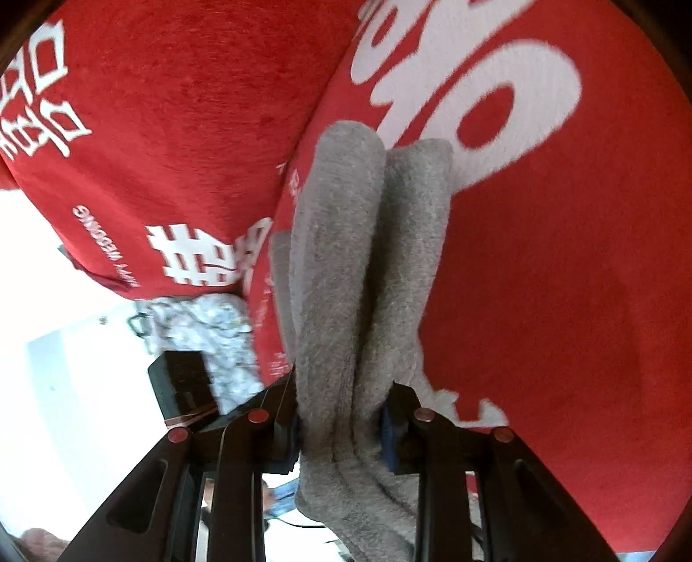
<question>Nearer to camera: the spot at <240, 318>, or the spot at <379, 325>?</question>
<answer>the spot at <379, 325></answer>
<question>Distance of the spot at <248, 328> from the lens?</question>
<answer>0.874 m</answer>
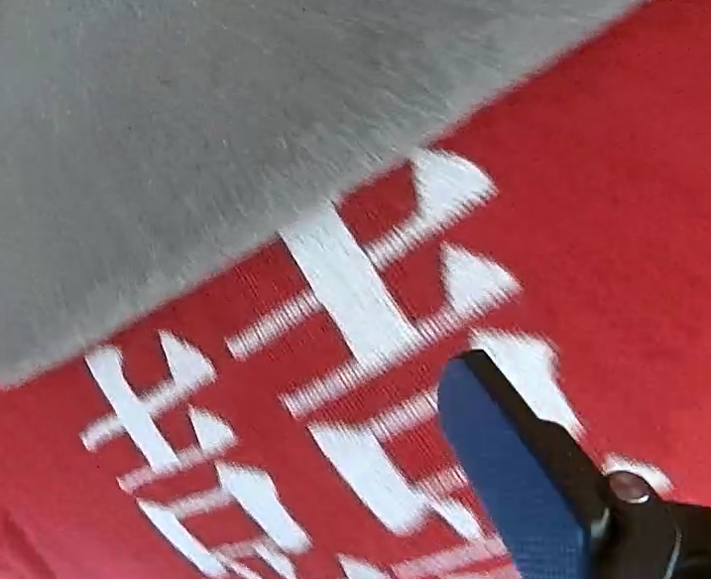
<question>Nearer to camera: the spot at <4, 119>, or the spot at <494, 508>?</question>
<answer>the spot at <494, 508></answer>
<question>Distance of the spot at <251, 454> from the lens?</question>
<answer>0.182 m</answer>
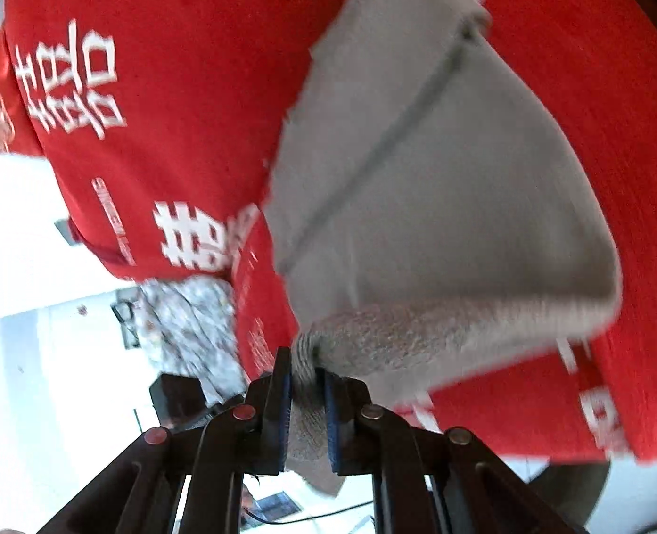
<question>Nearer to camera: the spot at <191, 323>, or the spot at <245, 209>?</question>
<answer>the spot at <245, 209></answer>
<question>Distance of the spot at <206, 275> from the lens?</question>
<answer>1.011 m</answer>
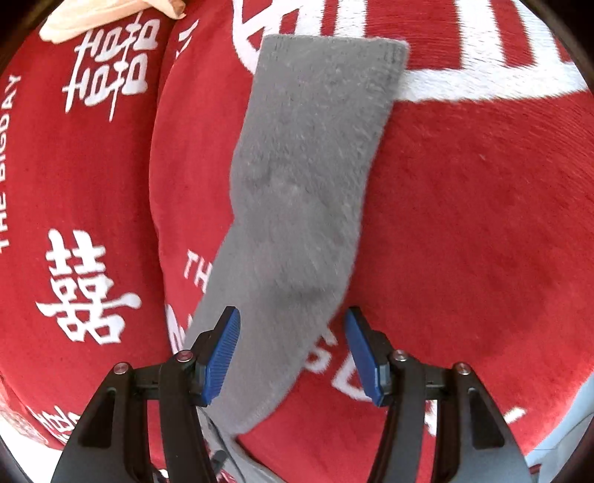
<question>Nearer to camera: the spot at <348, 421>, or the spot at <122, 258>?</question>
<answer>the spot at <348, 421></answer>
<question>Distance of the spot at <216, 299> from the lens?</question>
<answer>0.204 m</answer>
